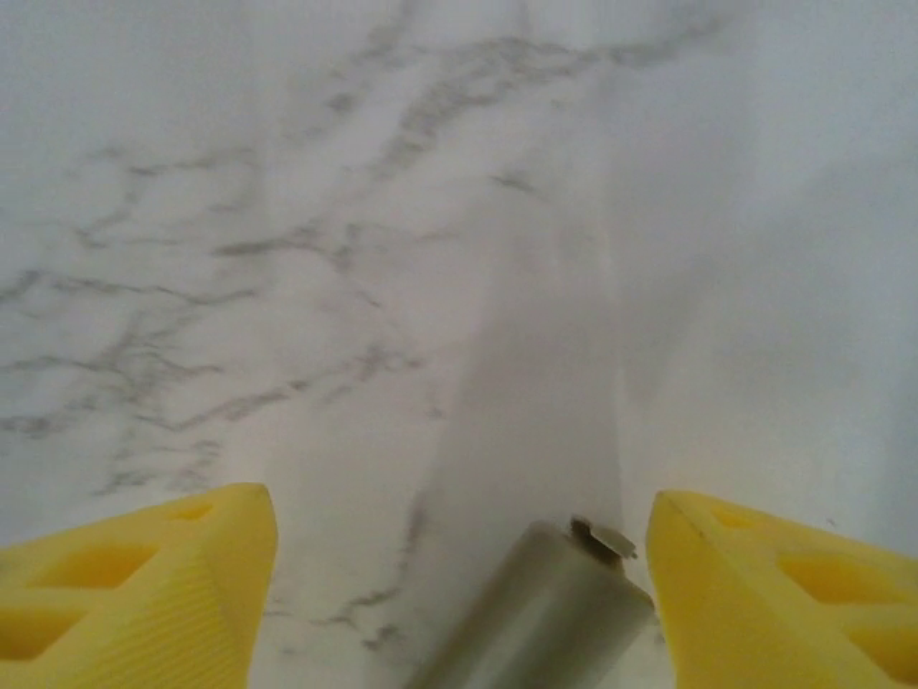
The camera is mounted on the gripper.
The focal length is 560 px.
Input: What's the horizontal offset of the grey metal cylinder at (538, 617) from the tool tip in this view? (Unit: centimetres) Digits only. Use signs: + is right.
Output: 1.2
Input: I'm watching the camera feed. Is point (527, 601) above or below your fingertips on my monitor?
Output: below
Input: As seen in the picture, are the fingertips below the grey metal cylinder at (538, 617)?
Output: no
